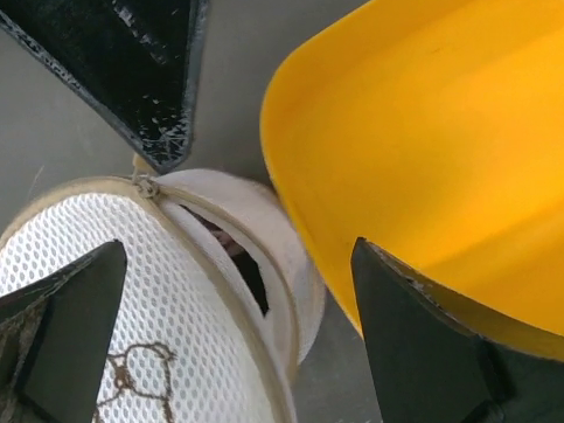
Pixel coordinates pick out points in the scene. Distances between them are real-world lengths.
- The spot at (x=265, y=139) and the spot at (x=169, y=68): distance?
- approx. 4.3 inches
- Need the closer of the spot at (x=169, y=68) and the spot at (x=510, y=328) to the camera.
- the spot at (x=510, y=328)
- Which one is closer to the lens, the spot at (x=273, y=173) or the spot at (x=550, y=227), in this image?
- the spot at (x=273, y=173)
- how far is it the spot at (x=273, y=173) to the spot at (x=175, y=380)
- approx. 4.3 inches
- depth check: the spot at (x=175, y=380) vs the spot at (x=286, y=70), which is farther
- the spot at (x=286, y=70)
